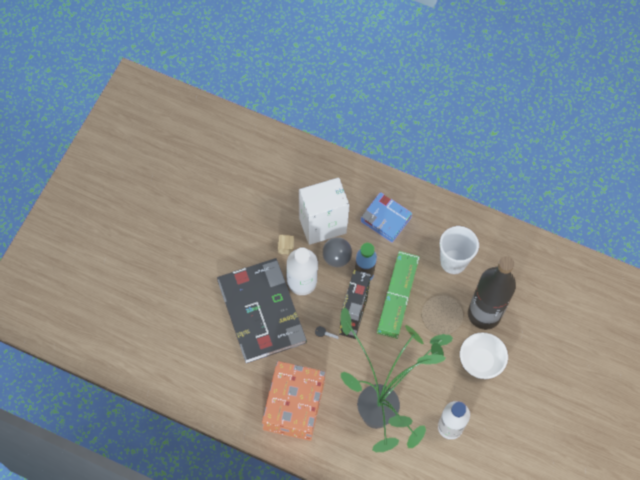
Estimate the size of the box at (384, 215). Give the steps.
Physical size ≈ 8.9 cm
Edges: (369, 206), (402, 227)
Apparent size = √((402 - 369)² + (227 - 206)²) = 39 px
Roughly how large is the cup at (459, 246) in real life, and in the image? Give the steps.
Physical size ≈ 9.9 cm
Edges: (459, 227), (459, 272)
Apparent size = 272 - 227 = 45 px
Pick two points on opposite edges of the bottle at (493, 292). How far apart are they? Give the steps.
Physical size ≈ 7.5 cm
Edges: (477, 285), (510, 300)
Apparent size = √((510 - 477)² + (300 - 285)²) = 36 px
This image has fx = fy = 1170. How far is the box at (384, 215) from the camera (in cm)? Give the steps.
Depth = focal length · physical size / apparent size = 1170 · 8.9 / 39 = 267.0 cm
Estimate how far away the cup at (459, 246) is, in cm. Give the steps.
Depth = focal length · physical size / apparent size = 1170 · 9.9 / 45 = 257.4 cm
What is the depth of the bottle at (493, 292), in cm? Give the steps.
Depth = focal length · physical size / apparent size = 1170 · 7.5 / 36 = 243.8 cm
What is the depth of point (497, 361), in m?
2.530
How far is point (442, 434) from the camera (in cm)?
246.8
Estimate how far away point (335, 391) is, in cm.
251.0
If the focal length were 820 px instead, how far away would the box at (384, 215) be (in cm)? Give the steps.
Depth = focal length · physical size / apparent size = 820 · 8.9 / 39 = 187.1 cm
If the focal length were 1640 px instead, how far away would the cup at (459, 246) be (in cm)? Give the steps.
Depth = focal length · physical size / apparent size = 1640 · 9.9 / 45 = 360.8 cm
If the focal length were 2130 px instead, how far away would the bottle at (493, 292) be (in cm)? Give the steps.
Depth = focal length · physical size / apparent size = 2130 · 7.5 / 36 = 443.8 cm
